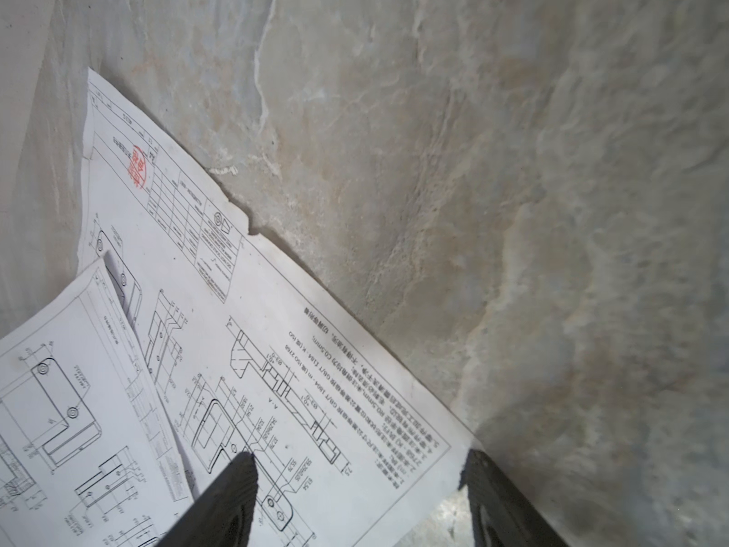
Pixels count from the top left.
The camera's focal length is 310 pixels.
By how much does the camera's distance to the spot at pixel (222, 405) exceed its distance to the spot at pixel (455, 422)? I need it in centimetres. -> 7.1 centimetres
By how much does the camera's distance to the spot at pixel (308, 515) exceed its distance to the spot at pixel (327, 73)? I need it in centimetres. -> 2.9 centimetres
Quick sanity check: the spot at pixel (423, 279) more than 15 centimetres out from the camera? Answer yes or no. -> no
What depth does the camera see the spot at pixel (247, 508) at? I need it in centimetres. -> 8.2 centimetres
